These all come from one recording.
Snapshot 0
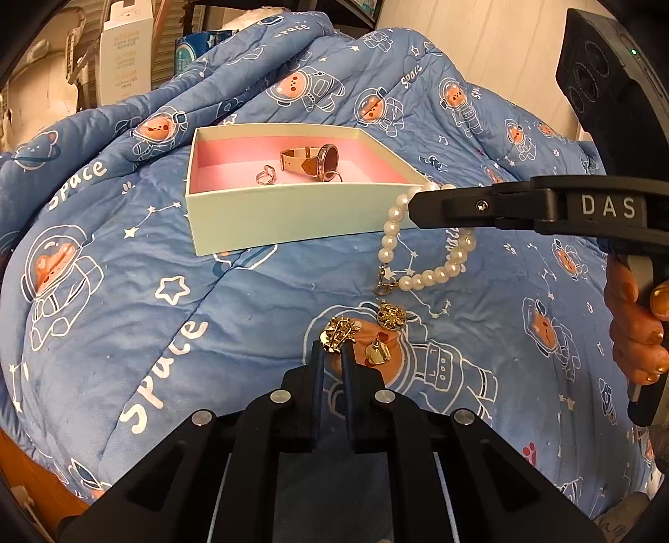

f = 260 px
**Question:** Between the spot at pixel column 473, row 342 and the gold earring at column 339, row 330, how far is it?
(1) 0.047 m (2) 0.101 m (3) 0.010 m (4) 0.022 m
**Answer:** 2

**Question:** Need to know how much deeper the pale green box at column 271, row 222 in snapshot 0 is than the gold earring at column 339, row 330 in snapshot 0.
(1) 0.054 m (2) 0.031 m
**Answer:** 2

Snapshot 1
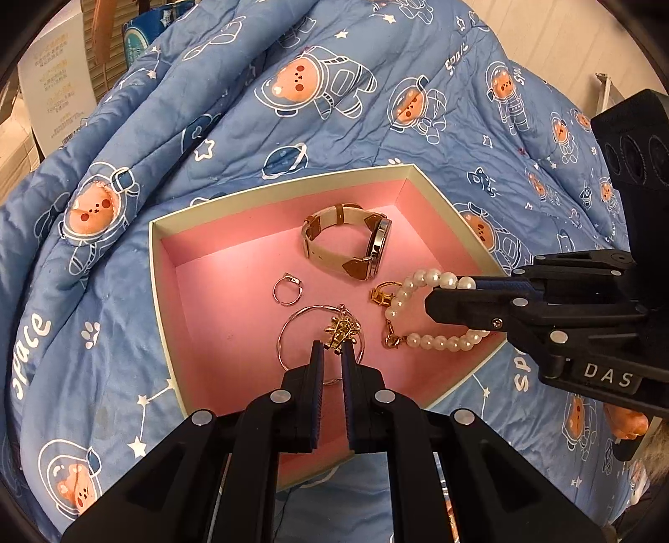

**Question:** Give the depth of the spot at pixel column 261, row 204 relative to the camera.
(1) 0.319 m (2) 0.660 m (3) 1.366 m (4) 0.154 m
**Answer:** 4

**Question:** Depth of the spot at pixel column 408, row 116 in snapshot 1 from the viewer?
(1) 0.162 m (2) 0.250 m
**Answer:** 2

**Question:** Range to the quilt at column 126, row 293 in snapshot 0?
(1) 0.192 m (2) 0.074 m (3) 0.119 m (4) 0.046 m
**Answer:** 3

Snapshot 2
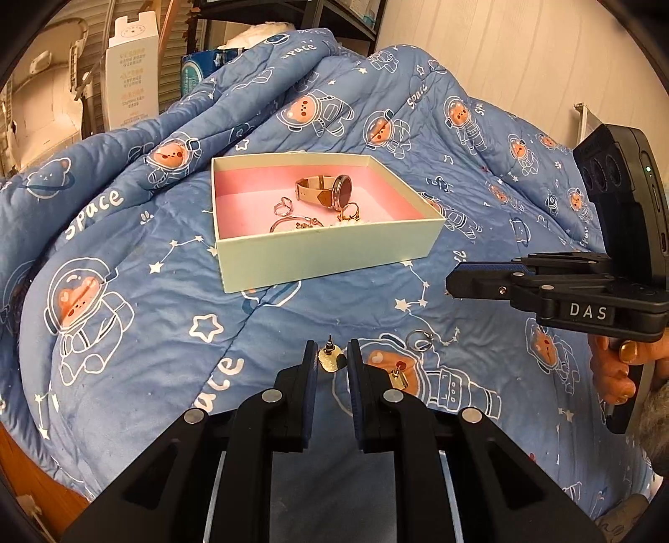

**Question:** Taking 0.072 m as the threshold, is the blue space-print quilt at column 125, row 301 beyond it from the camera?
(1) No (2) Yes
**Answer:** 2

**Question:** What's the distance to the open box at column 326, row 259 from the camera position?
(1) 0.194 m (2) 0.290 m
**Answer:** 1

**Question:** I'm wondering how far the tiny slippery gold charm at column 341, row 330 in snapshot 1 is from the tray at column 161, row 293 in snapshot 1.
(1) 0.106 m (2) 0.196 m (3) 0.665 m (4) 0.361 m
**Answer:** 1

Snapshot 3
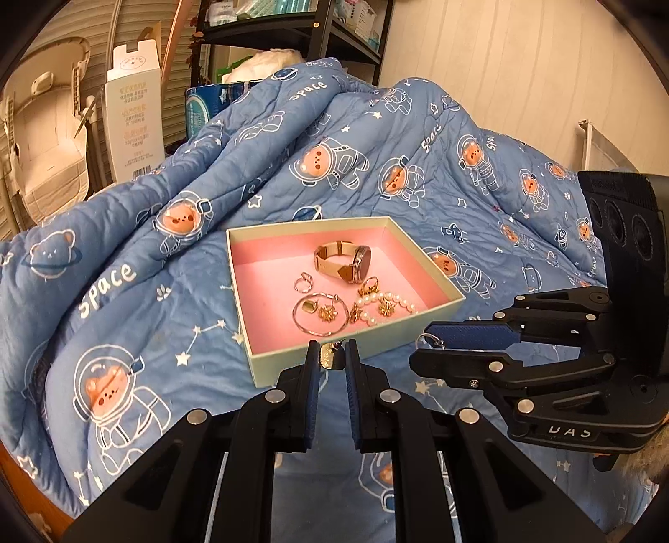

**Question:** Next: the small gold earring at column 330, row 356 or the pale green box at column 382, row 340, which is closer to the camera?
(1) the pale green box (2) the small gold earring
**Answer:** 2

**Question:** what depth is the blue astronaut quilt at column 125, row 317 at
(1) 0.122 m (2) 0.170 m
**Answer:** 2

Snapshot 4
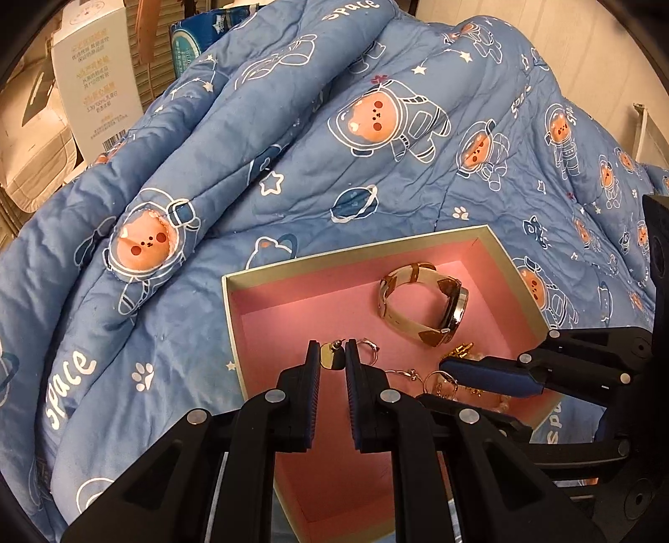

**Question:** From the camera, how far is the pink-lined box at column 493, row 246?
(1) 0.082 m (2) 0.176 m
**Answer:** 2

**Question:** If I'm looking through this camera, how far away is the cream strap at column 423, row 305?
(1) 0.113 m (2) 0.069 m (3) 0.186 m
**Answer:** 3

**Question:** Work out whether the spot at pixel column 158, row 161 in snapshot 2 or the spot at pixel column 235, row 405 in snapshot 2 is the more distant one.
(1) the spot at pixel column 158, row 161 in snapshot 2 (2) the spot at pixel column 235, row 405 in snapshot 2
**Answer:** 1

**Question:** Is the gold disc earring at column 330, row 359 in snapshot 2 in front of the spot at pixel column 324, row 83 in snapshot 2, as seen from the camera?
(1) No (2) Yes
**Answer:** 2

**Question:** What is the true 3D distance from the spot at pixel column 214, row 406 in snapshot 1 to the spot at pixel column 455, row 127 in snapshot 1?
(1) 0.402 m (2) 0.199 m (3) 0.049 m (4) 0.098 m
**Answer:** 1

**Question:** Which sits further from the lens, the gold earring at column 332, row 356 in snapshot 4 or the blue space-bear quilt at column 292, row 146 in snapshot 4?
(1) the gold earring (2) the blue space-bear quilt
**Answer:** 2

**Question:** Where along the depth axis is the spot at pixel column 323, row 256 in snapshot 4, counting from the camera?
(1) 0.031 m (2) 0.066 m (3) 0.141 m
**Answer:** 3

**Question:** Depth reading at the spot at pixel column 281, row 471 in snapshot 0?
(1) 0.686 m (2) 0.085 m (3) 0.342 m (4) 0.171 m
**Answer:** 2

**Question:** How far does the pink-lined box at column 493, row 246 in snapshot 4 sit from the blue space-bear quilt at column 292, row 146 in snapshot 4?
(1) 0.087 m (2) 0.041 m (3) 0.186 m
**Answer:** 3

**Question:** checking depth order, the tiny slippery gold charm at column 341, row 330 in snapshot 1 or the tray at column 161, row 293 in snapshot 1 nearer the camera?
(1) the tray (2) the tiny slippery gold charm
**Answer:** 1

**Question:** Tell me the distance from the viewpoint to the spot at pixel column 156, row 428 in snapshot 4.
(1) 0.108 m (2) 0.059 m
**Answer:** 1

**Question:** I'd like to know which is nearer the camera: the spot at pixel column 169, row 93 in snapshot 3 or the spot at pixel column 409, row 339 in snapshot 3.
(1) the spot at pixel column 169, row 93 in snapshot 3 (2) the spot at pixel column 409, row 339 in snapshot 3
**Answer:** 2

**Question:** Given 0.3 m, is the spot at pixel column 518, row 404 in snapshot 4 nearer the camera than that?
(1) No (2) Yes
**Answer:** 2

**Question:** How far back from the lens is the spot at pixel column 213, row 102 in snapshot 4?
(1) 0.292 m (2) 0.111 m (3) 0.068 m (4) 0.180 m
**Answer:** 4

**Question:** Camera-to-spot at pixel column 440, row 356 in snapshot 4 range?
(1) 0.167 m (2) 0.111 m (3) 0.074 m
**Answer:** 1

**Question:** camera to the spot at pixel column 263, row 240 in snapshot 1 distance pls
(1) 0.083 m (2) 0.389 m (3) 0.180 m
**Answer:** 3

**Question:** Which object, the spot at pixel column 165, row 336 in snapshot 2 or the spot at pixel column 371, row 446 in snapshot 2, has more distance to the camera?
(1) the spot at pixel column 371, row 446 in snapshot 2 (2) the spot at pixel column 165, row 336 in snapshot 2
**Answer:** 2

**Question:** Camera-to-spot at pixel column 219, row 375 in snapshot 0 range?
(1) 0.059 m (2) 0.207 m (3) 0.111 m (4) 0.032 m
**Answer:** 3

